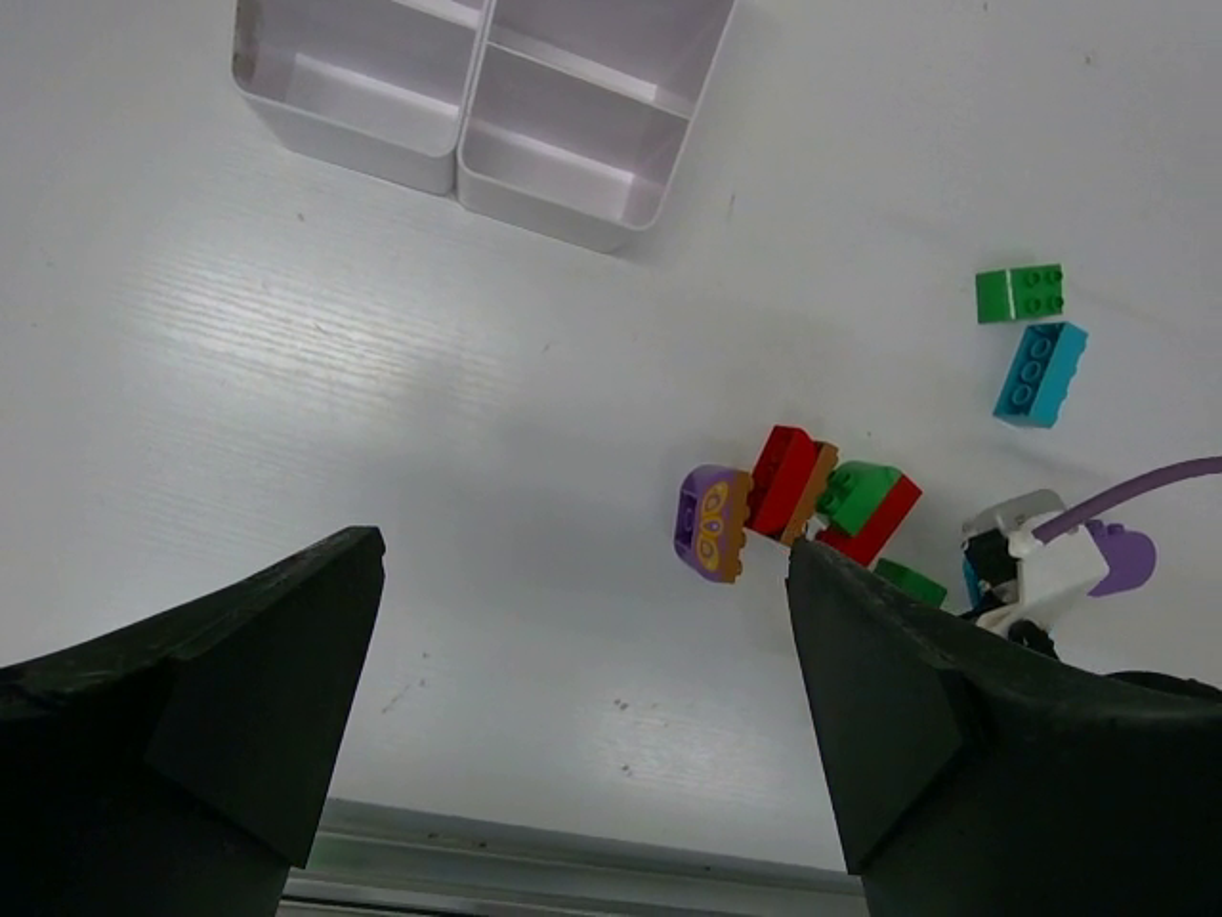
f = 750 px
How long is the teal brick at (1039,371) in reality? Roughly is fine.
0.07 meters.
Before I do anything, I need to know how wide the teal brick at (1039,371) is. Roughly is fine.
0.04 meters.
How far away from the viewer does the teal brick at (1039,371) sit? Roughly is fine.
0.46 meters.
How far off is the green brick at (1020,293) from whoever took this picture? Roughly is fine.
0.46 meters.
